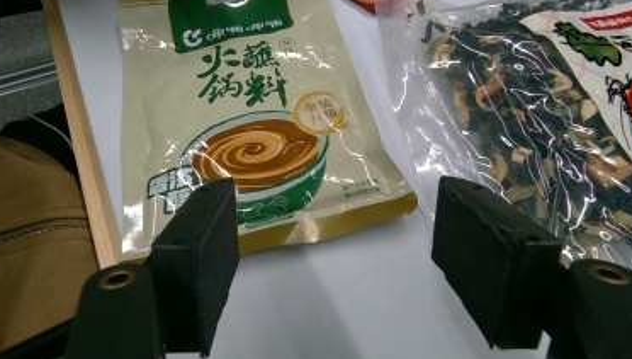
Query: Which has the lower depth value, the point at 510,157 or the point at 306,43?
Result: point at 510,157
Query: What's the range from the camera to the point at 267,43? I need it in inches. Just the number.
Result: 8.4
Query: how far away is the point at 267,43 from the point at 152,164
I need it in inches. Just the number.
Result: 3.8
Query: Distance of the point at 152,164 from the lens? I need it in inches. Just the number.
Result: 7.1
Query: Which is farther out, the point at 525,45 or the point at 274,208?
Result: point at 525,45
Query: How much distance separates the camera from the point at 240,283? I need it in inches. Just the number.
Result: 6.0
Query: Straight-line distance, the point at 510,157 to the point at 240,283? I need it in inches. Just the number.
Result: 5.1
